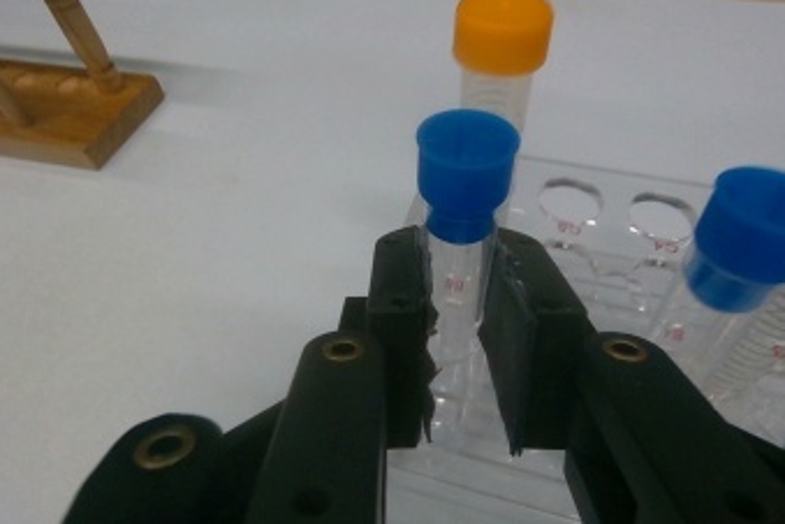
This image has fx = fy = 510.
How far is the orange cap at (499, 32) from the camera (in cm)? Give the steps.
Physical size ≈ 2.0 cm
Endpoints: (455, 32), (549, 32)
Size in the image = 549 − 455 = 94 px
Depth = focal length × physical size ÷ size in the image = 510 × 2.0 ÷ 94 = 10.9 cm
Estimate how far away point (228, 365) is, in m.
0.19
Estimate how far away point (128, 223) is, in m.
0.24
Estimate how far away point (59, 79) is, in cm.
29.3
